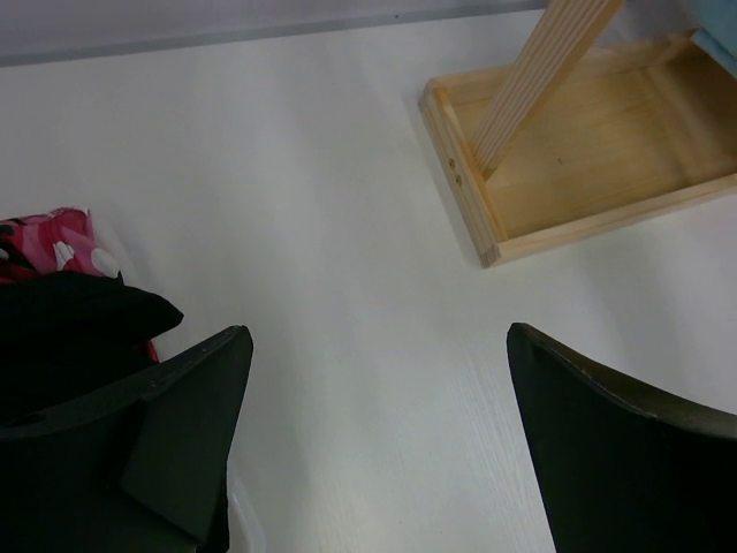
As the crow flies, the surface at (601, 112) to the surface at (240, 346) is 660 mm.
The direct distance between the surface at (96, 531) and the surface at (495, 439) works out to 466 mm.
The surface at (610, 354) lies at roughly 531 mm from the camera.
